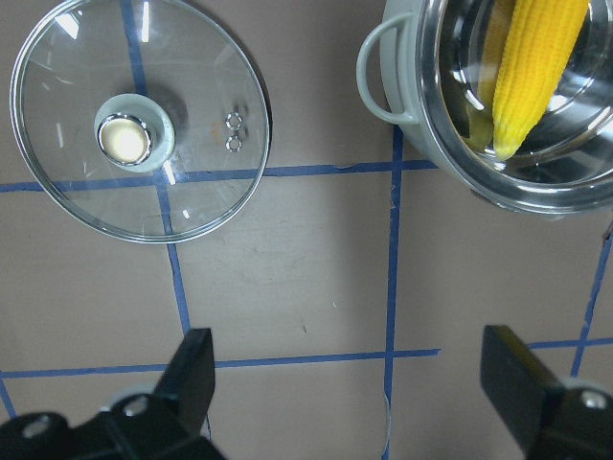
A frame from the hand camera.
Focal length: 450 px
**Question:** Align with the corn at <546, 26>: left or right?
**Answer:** right

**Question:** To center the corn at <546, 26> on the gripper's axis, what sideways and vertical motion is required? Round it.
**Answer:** 16 cm to the right, then 15 cm up

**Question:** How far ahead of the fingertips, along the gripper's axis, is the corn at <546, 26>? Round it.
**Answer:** 21 cm

